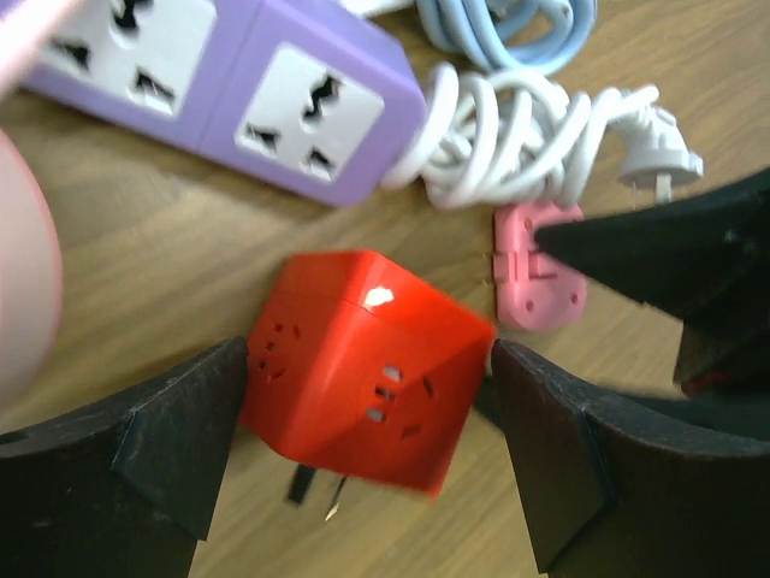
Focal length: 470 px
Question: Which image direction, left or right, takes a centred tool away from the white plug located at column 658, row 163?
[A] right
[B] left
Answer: [B] left

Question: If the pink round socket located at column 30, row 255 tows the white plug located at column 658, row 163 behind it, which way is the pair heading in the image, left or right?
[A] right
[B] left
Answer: [B] left

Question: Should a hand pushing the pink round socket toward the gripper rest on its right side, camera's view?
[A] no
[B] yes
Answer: [A] no

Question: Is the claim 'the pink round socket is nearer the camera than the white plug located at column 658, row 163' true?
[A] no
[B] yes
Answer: [B] yes

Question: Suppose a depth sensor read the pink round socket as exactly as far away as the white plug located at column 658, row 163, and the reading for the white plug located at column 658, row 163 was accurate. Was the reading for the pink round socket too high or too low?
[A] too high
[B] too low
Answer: [A] too high

